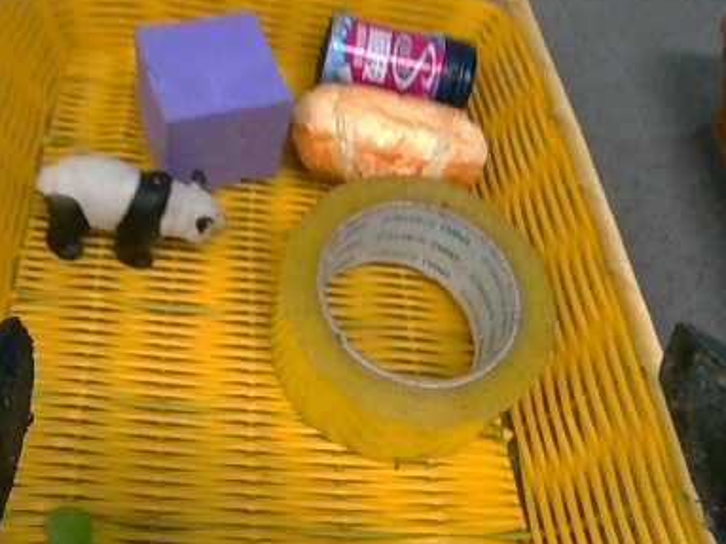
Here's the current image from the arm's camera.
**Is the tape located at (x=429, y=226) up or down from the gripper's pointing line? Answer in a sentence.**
To aim directly at the tape located at (x=429, y=226), the end effector must shift, in its own frame, down.

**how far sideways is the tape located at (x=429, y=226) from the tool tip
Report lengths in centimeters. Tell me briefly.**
For the tape located at (x=429, y=226): 6cm to the right.

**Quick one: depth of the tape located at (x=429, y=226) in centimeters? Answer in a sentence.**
It's 33cm away.

